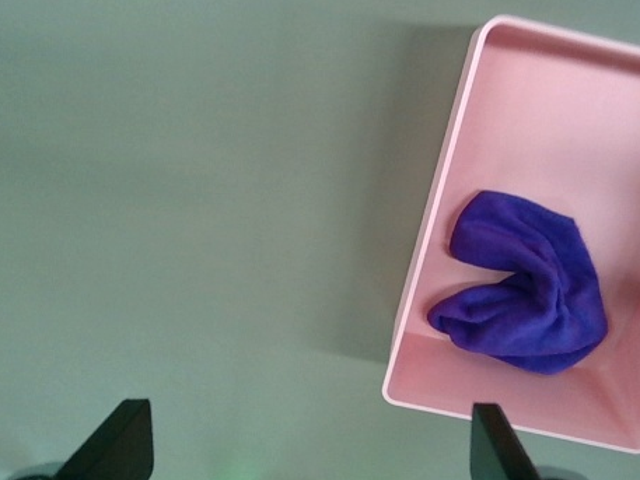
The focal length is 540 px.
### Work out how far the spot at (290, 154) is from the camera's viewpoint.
about 489mm

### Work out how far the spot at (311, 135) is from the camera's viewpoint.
about 479mm

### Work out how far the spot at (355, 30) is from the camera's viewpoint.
about 437mm

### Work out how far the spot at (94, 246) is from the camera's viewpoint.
about 558mm

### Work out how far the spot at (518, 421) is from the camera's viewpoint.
about 466mm

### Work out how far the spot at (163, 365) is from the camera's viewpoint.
about 611mm

